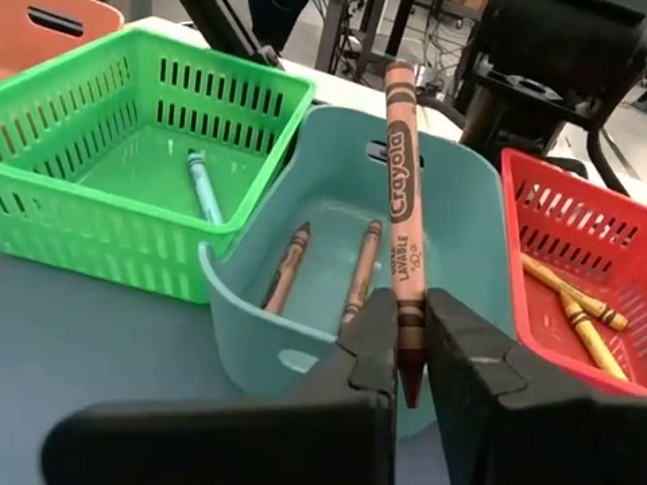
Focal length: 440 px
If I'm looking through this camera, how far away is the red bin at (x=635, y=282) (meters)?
I'd say 0.237 metres.
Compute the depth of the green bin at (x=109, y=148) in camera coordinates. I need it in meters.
Looks like 0.253 metres.
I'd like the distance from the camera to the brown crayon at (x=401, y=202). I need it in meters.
About 0.105 metres.
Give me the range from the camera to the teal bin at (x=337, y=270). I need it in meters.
0.222 metres, roughly.
